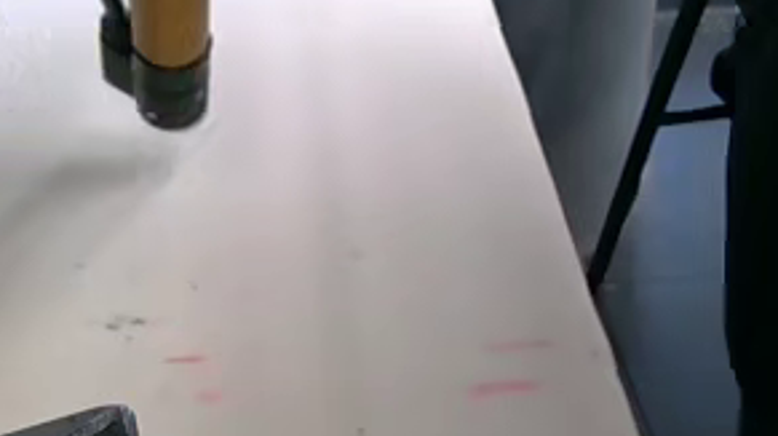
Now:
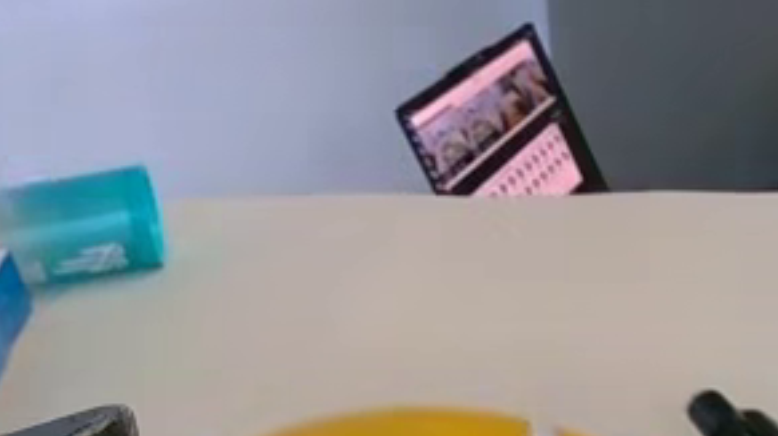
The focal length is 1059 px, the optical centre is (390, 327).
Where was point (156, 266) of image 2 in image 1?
out of view
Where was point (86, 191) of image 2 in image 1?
out of view
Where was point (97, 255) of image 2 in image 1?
out of view
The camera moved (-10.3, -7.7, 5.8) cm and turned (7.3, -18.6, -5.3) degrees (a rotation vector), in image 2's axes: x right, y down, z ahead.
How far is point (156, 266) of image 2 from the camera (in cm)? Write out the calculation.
Match in image 1: out of view, so can't triangulate
Depth ~ 65.8 cm
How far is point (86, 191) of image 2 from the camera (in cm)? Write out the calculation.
Match in image 1: out of view, so can't triangulate
Depth ~ 64.0 cm
